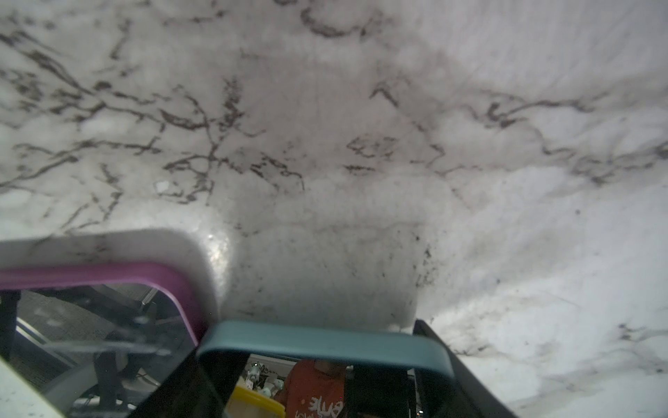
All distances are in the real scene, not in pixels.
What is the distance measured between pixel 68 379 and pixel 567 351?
0.704ft

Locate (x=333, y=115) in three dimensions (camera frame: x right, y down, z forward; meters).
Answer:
(0.002, -0.022, 0.063)

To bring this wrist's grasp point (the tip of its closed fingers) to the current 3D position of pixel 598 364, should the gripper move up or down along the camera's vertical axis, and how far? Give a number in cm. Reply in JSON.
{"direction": "down", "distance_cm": 2.7}

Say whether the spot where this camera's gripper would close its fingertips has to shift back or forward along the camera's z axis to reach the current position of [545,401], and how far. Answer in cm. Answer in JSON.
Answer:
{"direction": "forward", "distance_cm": 3.7}

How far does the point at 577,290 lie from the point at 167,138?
0.520 feet

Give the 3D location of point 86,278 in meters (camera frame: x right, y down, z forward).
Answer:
(-0.070, 0.020, 0.068)

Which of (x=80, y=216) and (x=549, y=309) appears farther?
(x=549, y=309)

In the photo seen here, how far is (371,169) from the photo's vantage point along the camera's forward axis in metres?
0.070

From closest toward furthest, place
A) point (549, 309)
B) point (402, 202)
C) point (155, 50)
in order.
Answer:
point (155, 50), point (402, 202), point (549, 309)

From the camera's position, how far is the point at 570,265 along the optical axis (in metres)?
0.091

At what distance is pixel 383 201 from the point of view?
0.244 ft

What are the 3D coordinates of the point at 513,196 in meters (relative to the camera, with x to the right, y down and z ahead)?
(0.061, -0.002, 0.076)

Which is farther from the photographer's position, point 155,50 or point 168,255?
point 168,255

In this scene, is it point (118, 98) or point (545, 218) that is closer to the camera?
point (118, 98)

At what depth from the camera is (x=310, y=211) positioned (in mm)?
74

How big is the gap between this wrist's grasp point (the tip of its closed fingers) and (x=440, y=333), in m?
0.050

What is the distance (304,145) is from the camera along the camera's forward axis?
0.066 metres

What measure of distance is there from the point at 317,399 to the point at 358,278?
0.137 ft

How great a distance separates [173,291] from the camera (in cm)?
7.2

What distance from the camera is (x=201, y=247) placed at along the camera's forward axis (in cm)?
7.8

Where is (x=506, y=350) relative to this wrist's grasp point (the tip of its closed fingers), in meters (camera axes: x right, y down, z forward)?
(0.085, 0.014, 0.016)

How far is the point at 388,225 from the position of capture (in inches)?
3.08

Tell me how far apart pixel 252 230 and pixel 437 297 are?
0.075 meters

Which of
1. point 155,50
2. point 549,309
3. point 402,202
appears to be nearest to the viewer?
point 155,50

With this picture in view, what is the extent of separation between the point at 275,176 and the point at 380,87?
0.037 metres

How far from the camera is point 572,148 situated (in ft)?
0.232
